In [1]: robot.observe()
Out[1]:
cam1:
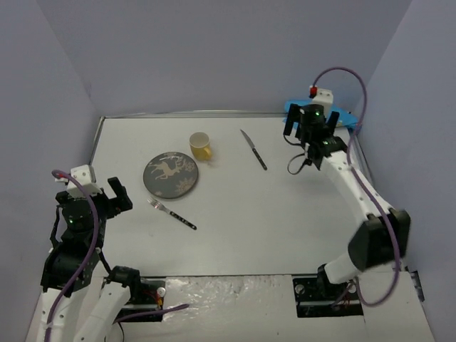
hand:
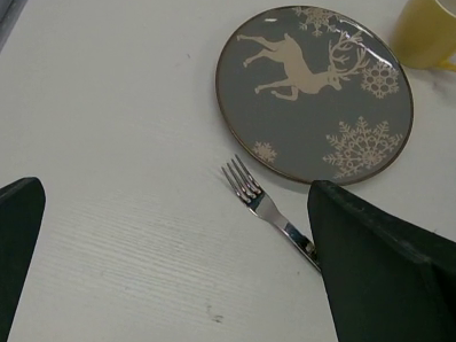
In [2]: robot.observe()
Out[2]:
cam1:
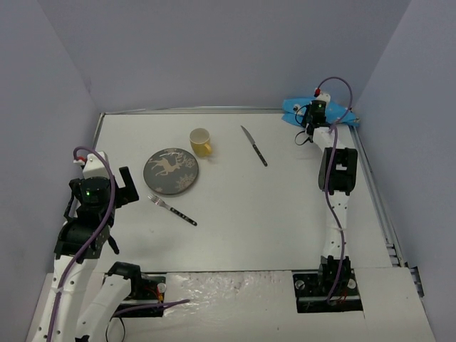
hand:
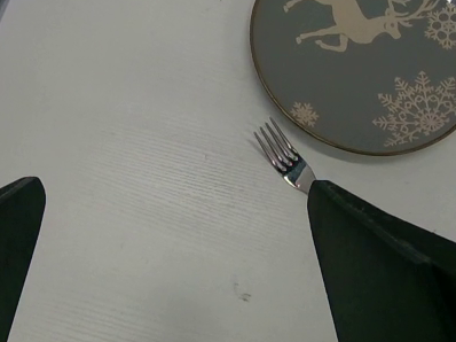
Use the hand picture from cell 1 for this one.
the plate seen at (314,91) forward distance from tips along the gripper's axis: 26.3 centimetres.
